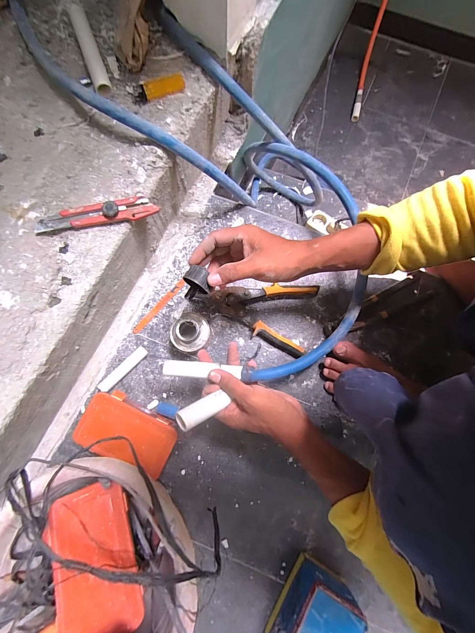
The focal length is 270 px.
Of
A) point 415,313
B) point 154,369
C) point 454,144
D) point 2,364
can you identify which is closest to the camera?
point 2,364

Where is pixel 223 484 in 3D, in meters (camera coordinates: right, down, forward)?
(-0.025, 0.283, 0.447)

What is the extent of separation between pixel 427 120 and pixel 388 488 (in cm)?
149.1

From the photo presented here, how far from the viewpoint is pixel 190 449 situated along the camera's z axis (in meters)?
0.456

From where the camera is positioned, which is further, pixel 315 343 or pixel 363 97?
pixel 363 97

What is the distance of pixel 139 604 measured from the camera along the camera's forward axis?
0.912 feet

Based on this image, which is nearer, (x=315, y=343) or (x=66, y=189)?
(x=66, y=189)

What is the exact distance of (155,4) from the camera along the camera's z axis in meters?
0.419

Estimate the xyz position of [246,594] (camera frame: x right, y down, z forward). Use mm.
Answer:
(12, 432, 413)

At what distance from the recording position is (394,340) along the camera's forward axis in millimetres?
519

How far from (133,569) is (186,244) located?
489mm

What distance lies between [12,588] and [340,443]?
1.561ft

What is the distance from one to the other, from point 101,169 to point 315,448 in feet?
1.643

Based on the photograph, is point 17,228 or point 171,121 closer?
point 17,228

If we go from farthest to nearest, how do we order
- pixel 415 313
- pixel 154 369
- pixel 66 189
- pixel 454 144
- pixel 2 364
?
pixel 454 144, pixel 415 313, pixel 154 369, pixel 66 189, pixel 2 364

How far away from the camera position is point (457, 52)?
1183mm

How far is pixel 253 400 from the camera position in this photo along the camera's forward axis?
0.338 meters

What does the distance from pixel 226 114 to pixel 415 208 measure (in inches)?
17.21

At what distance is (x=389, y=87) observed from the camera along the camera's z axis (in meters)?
1.150

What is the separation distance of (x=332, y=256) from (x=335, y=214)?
50.9cm

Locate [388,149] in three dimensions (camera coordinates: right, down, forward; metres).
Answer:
(0.595, -0.660, 1.082)

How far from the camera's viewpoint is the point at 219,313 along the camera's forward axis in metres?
0.506

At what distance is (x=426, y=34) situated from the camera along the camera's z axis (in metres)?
1.178
